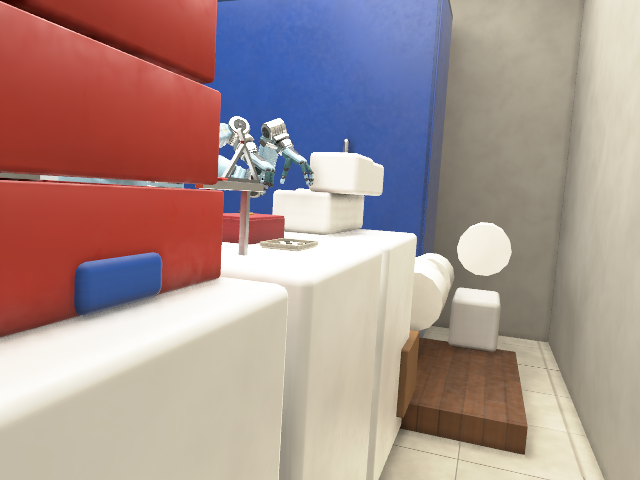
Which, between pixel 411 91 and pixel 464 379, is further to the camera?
pixel 411 91

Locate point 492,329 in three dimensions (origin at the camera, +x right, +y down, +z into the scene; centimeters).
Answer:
(100.8, 52.3, 285.0)

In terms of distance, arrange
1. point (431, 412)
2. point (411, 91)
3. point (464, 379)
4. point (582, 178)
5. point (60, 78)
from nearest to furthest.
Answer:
point (60, 78) < point (431, 412) < point (464, 379) < point (582, 178) < point (411, 91)

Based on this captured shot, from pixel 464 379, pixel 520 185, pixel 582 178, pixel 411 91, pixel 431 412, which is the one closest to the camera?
pixel 431 412

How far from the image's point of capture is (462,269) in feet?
12.393

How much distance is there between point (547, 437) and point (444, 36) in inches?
96.59

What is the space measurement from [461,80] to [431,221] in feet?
3.744

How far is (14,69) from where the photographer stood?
0.420m

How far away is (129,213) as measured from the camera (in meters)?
0.569

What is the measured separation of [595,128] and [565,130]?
959 mm

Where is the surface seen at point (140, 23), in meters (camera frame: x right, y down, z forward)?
(-0.206, -0.248, 0.559)

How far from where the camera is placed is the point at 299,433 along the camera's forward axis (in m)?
0.891

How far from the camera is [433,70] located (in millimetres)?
3022

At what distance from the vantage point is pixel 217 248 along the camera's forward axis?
76.1 centimetres

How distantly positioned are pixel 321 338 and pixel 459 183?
305.9 cm

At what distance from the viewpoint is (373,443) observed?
5.194 feet

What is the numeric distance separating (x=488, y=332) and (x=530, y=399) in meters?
0.449

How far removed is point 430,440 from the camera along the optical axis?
2033 millimetres

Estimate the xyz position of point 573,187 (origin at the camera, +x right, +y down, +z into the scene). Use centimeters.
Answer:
(161.8, -33.5, 311.4)

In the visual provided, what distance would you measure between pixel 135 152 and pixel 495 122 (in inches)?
137.74

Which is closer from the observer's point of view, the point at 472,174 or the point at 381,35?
the point at 381,35

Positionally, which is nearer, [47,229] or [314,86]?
[47,229]

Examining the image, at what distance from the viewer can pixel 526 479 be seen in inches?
70.29
